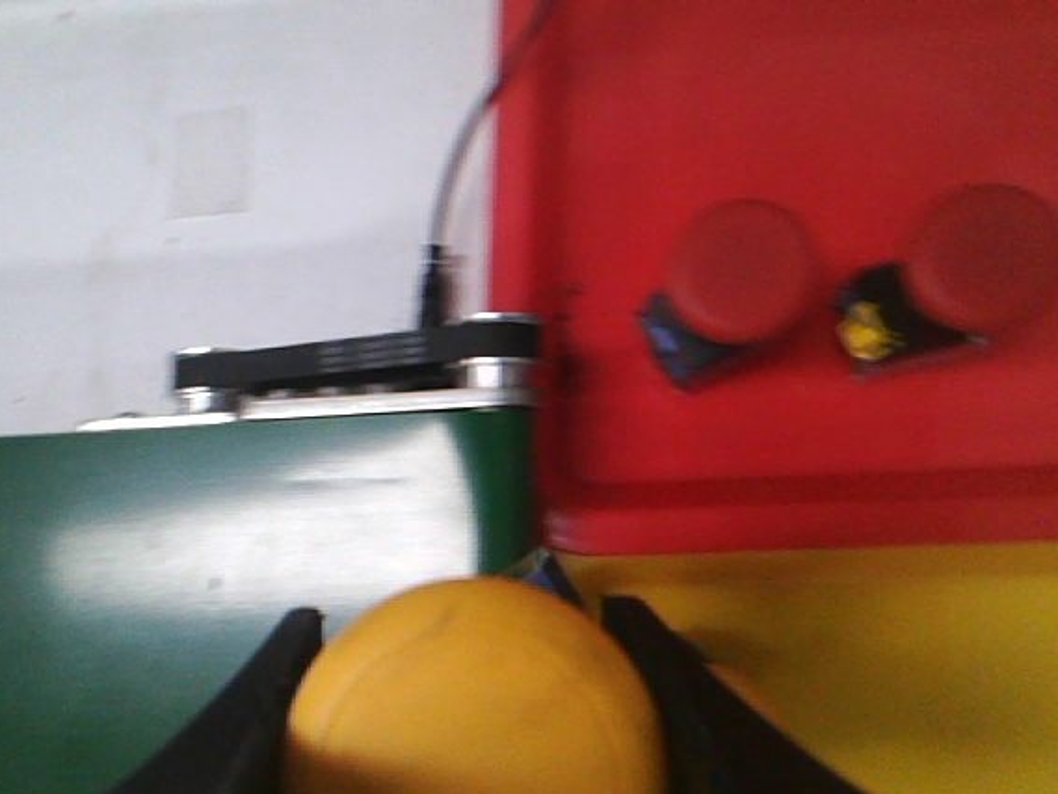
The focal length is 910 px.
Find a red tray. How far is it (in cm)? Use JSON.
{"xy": [651, 112], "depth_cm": 32.4}
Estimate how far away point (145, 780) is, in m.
0.08
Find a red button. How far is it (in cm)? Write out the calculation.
Pixel: (980, 261)
Endpoints: (980, 185), (980, 331)
Span in pixels = 331 - 185 = 146 px
Actual span: about 3.7 cm
Depth = focal length * actual span / span in pixels = 910 * 3.7 / 146 = 23.1 cm
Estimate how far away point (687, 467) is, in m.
0.30
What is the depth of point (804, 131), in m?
0.31
